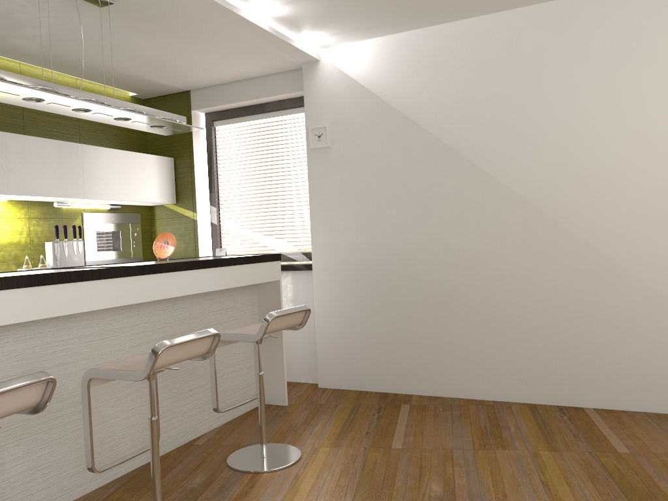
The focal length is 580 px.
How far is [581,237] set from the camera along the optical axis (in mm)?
3878

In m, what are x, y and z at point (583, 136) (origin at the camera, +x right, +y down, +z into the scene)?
(1.66, -0.76, 3.85)

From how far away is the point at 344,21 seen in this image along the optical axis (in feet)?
13.4

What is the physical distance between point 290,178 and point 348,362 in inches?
67.1

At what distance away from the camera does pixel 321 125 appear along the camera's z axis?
4.66 metres

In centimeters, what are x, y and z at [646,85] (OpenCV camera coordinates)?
(199, -105, 368)

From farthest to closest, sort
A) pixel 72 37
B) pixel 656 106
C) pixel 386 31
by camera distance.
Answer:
1. pixel 386 31
2. pixel 72 37
3. pixel 656 106

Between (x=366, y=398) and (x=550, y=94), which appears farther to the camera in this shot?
(x=366, y=398)

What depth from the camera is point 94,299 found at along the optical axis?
2.75 m

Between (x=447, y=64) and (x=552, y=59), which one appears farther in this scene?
(x=447, y=64)

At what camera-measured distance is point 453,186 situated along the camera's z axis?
4.24 m

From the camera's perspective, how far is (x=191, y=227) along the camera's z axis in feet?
17.8

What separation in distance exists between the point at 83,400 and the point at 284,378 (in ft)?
6.69

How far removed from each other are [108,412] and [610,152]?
3.43 metres

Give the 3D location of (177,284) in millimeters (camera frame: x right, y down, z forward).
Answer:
(-886, 190, 3279)

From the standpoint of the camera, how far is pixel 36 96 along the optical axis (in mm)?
2812

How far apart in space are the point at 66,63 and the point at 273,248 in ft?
7.32

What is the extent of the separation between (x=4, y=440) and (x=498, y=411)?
2912 millimetres

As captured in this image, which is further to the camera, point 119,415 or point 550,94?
point 550,94

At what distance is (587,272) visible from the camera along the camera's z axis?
3872 millimetres

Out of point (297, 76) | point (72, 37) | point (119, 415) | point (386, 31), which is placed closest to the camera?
point (119, 415)

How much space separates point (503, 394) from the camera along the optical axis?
4.14 m

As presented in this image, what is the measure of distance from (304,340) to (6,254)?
2.40m
